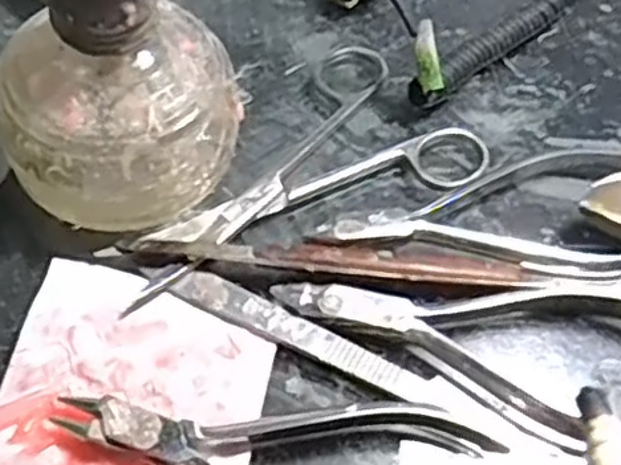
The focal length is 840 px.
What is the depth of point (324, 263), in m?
0.26
